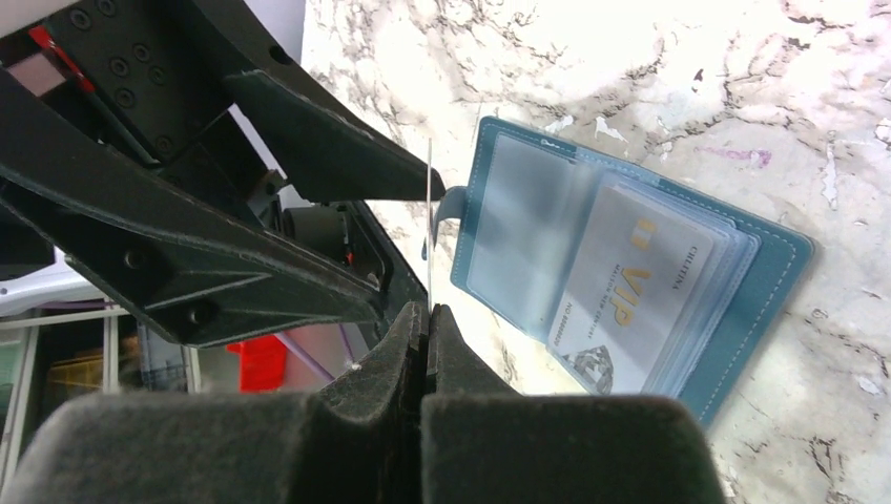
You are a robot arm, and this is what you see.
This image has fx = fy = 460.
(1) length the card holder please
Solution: 0.163 m
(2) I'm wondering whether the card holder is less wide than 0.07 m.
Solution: No
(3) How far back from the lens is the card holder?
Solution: 0.213 m
